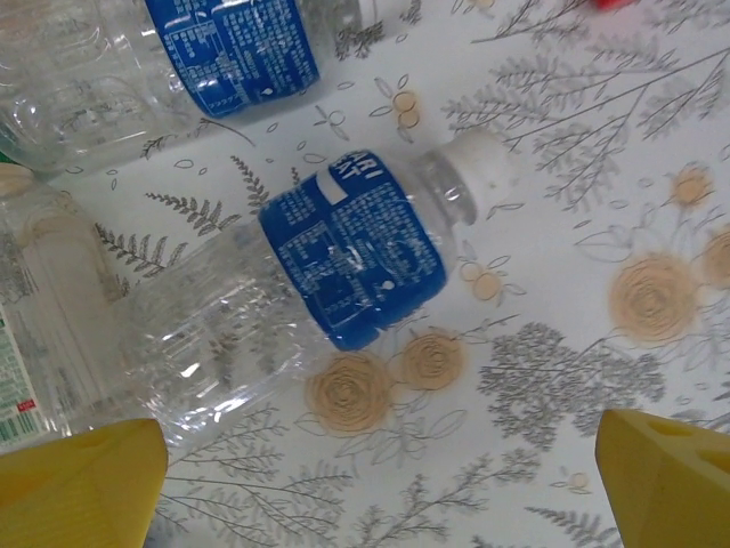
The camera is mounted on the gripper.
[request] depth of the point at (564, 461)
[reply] The estimated depth of the point at (564, 461) from the camera is 20.8 cm.
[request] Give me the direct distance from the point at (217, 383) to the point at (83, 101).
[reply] The point at (217, 383) and the point at (83, 101) sit about 11.5 cm from each other.
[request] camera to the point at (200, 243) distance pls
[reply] The point at (200, 243) lies at roughly 20.4 cm from the camera.
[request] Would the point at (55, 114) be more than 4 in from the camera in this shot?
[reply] yes
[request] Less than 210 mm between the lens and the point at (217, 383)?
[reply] yes
